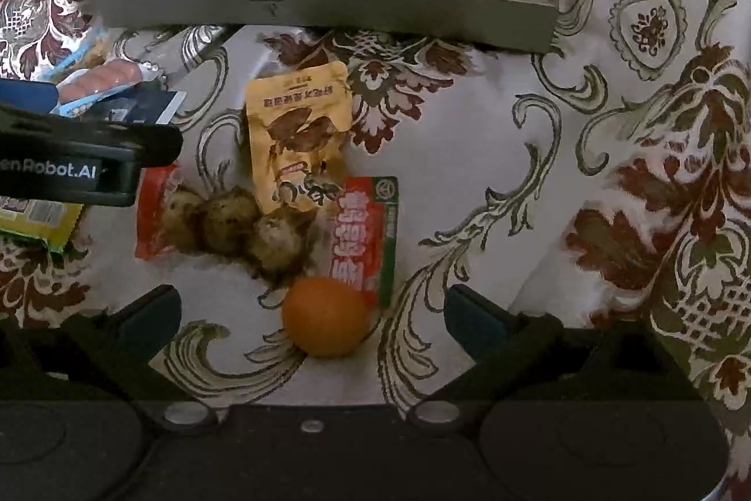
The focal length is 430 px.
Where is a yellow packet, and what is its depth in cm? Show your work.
Pixel: (300, 115)
Endpoints: (250, 143), (347, 133)
Size in pixels = √((347 − 250)² + (143 − 133)²) = 98 px
Real size ≈ 5.5 cm
Distance from the camera = focal length × real size / size in pixels = 430 × 5.5 / 98 = 24.1 cm
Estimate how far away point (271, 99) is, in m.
0.251
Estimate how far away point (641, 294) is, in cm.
11.4
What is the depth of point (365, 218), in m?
0.197
